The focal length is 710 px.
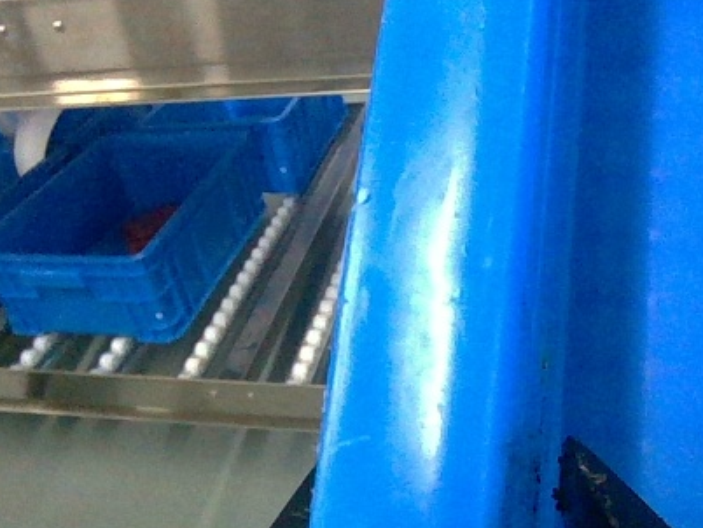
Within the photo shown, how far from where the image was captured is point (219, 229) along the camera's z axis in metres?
1.191

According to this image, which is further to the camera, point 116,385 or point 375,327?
point 116,385

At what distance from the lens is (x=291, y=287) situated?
3.746 ft

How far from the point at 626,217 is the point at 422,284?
177 millimetres

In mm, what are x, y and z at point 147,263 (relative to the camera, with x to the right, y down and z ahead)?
(-284, 0, 1019)

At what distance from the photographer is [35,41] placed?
0.607 meters

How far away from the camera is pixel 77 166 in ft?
4.253

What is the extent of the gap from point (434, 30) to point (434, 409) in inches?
1.61

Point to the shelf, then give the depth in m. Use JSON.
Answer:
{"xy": [91, 39], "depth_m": 0.595}

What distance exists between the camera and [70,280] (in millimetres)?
1047

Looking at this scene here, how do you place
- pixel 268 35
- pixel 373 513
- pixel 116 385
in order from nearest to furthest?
pixel 373 513 → pixel 268 35 → pixel 116 385

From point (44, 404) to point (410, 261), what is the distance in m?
1.126

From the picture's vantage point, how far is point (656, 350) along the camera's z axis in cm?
20.9

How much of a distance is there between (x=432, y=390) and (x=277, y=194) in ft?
4.406

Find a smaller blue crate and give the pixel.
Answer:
[116, 247]

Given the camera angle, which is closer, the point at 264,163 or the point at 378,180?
the point at 378,180

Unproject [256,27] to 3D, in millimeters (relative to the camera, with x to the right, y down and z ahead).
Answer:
(-69, -175, 541)

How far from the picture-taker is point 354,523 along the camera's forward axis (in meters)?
0.064

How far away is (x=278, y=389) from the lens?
98.1 centimetres
